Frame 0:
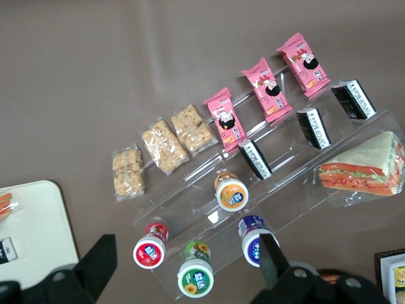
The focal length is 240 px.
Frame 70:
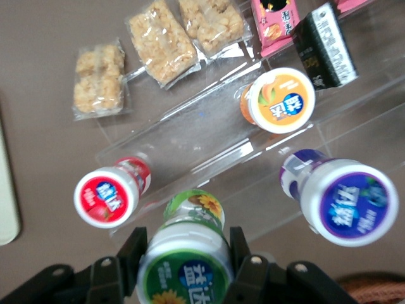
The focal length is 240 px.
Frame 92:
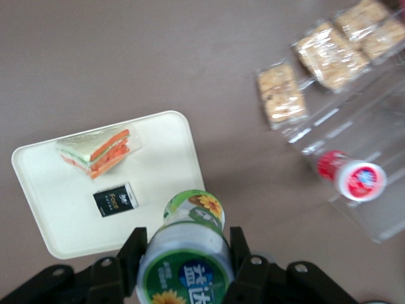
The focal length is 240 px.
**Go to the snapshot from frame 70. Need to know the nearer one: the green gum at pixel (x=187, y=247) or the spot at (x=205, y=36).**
the green gum at pixel (x=187, y=247)

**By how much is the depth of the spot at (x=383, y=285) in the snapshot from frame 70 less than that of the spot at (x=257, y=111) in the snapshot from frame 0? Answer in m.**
0.207m

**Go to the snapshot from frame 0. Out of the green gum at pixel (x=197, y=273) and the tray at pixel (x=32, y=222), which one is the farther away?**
the tray

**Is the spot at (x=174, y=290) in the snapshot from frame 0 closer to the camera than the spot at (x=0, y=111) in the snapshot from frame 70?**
no

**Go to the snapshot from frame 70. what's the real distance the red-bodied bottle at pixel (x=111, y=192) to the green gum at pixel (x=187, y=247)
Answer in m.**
0.122m

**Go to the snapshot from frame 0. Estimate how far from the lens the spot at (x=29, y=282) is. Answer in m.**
0.612m

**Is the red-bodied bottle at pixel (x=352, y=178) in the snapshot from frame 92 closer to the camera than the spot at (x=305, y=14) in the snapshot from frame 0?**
yes

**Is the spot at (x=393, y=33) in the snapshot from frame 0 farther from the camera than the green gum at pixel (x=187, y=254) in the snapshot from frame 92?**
yes

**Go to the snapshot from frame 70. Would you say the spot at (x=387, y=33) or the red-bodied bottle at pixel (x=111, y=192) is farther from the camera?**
the spot at (x=387, y=33)

